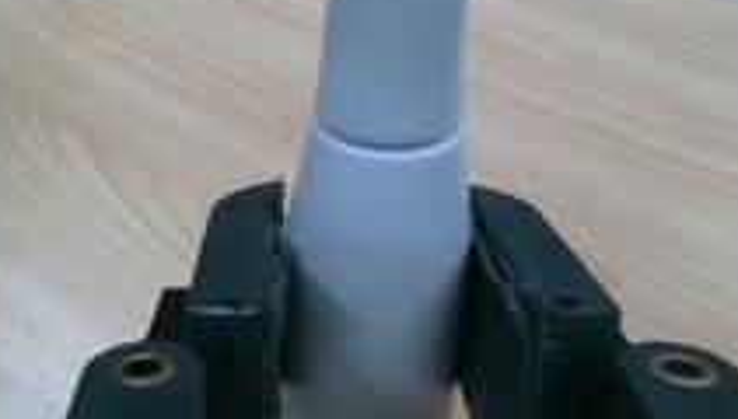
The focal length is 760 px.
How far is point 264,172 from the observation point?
0.273m

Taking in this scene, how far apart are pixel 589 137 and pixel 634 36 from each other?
0.068 m

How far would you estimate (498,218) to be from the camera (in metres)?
0.095

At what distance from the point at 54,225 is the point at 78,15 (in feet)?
0.360

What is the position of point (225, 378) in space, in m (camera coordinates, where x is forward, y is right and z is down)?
(0.074, -0.014, 0.017)

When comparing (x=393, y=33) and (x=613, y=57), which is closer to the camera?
(x=393, y=33)

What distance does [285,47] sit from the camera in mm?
312

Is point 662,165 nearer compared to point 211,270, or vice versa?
point 211,270

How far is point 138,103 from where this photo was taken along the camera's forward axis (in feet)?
0.943

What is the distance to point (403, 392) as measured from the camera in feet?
0.305

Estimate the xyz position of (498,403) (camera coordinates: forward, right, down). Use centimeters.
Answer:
(8.5, 1.4, 2.1)

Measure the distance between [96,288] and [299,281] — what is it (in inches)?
6.70

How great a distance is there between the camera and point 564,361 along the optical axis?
7.5cm

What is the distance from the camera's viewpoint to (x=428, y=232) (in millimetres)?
86

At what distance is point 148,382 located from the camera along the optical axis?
0.066 m

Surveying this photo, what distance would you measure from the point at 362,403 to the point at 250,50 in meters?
0.239

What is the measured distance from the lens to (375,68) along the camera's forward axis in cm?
8.0

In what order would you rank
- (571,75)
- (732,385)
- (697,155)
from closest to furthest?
1. (732,385)
2. (697,155)
3. (571,75)

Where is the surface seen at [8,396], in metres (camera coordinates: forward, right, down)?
(0.215, -0.106, 0.055)

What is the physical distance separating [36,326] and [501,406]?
187 millimetres

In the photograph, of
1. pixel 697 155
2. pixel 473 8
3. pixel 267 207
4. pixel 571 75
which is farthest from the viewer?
pixel 473 8

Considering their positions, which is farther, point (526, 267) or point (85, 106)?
point (85, 106)

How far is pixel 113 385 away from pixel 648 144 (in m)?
0.267
